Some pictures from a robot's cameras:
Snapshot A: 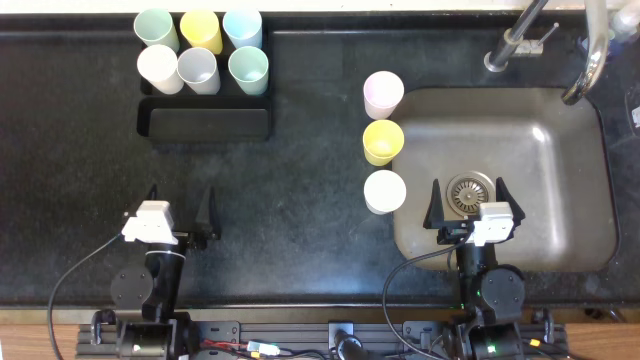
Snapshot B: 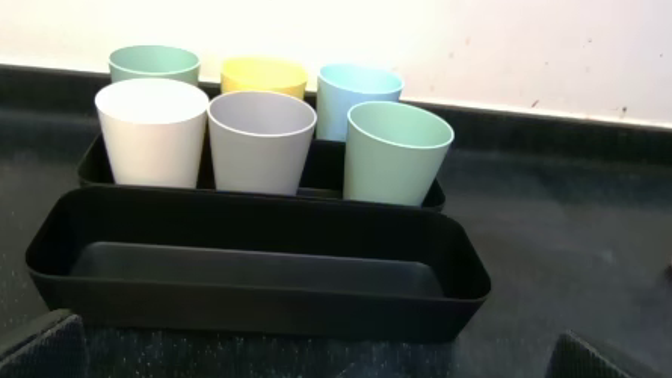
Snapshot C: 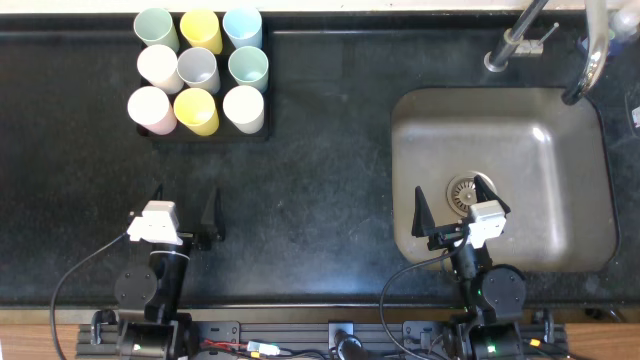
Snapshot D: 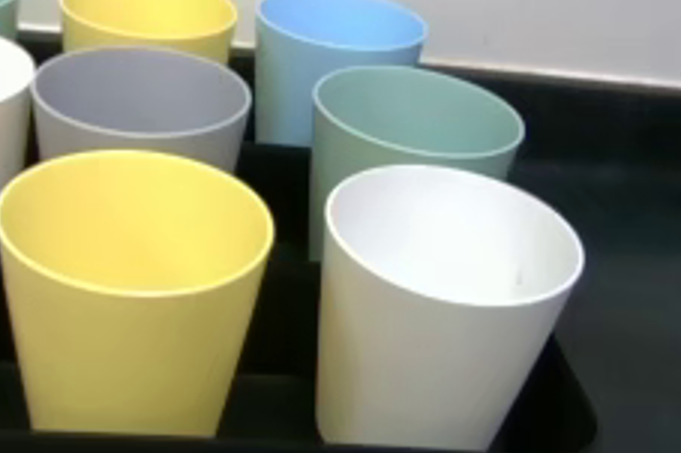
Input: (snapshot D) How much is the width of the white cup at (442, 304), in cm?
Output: around 6.2 cm
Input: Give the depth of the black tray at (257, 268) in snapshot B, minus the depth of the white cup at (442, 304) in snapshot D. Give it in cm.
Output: 9.1 cm
